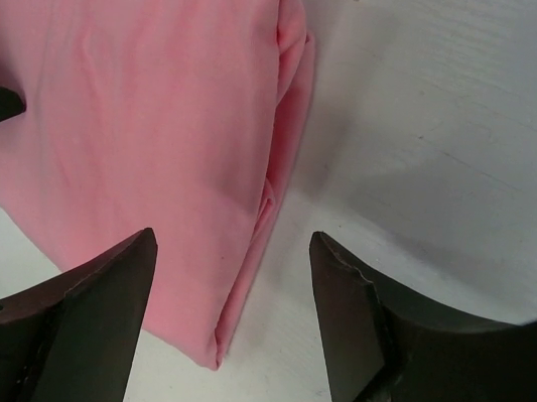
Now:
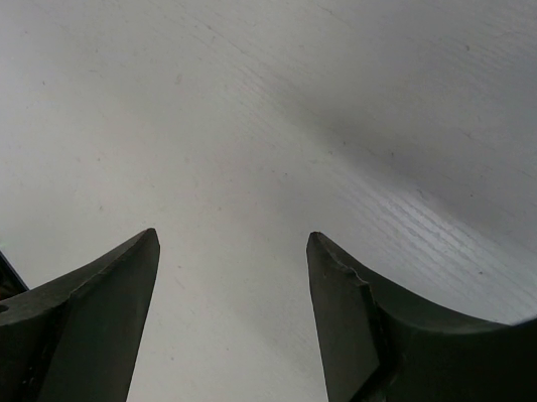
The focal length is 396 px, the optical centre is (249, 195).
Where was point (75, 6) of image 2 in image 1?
out of view
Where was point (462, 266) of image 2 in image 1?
hidden
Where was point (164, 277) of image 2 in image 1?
hidden
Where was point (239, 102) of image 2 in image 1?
hidden
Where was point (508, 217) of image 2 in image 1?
[374, 246]
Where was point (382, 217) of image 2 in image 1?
[269, 252]
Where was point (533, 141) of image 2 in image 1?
[380, 170]
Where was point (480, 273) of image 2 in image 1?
hidden
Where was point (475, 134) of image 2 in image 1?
[329, 166]
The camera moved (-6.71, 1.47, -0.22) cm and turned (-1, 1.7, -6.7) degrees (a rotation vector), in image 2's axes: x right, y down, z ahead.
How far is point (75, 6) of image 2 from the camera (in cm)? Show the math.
Match in image 1: out of view, so can't triangulate
Depth by eye ≈ 30.4 cm
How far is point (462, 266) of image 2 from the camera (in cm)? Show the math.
Match in image 1: hidden, so can't triangulate
Depth by eye ≈ 18.4 cm
